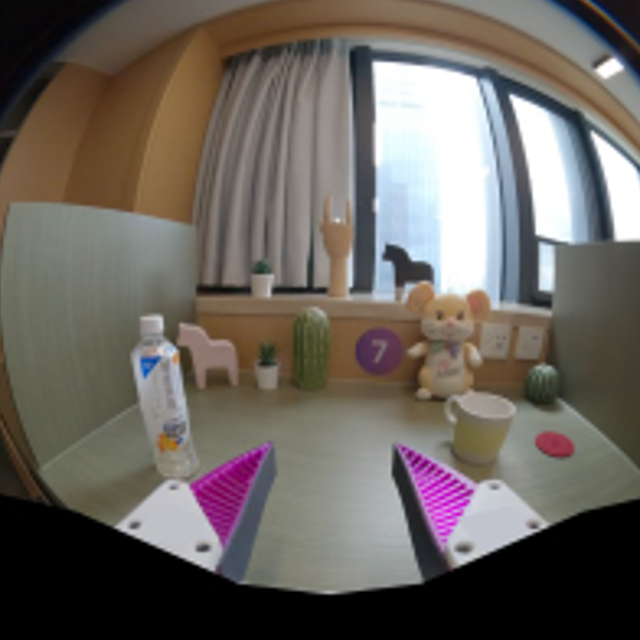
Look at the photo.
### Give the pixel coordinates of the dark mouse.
Dark mouse not found.

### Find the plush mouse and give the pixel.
column 445, row 341

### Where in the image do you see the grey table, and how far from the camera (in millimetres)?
column 331, row 462, 376 mm

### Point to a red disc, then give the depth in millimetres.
column 556, row 445, 326 mm

